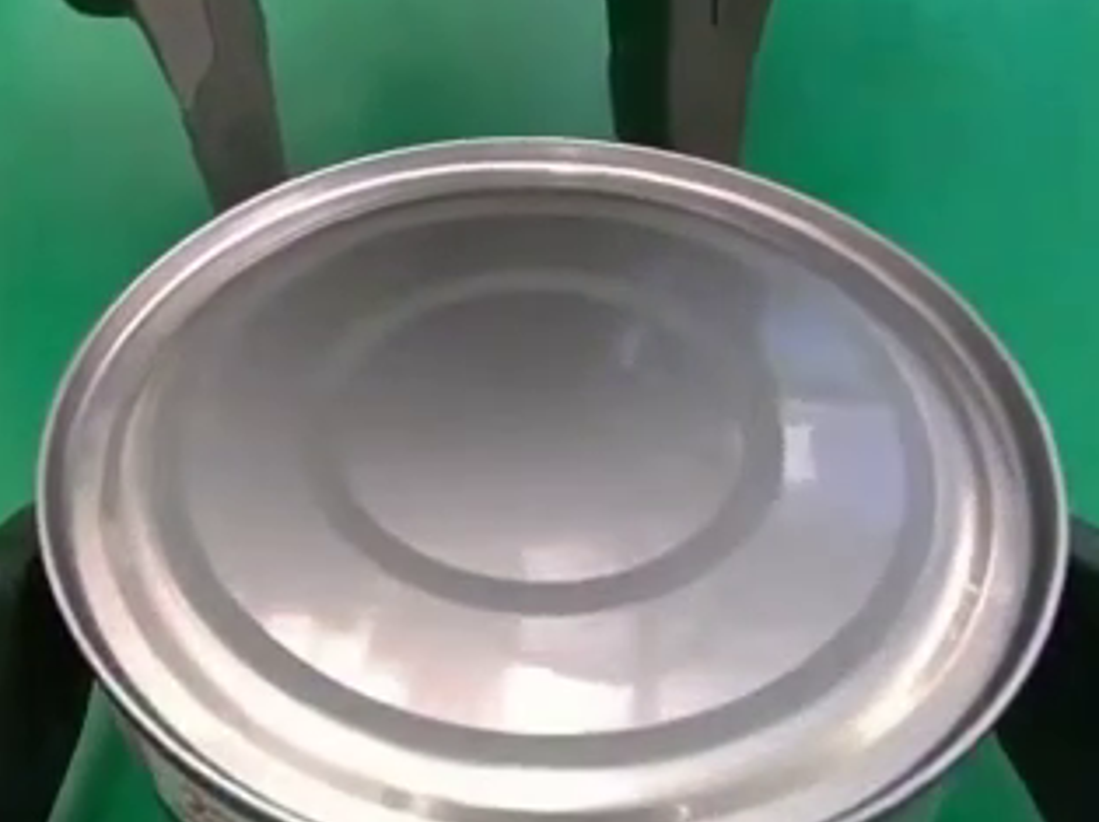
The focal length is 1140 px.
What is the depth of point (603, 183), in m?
0.11
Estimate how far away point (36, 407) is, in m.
0.14
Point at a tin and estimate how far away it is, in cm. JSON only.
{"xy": [554, 480], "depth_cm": 9.2}
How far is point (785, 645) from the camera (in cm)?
8.1
